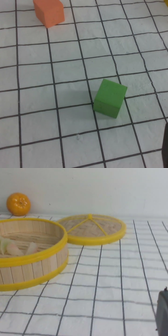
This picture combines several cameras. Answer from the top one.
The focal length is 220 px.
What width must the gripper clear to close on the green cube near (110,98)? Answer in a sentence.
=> It's about 0.035 m across.
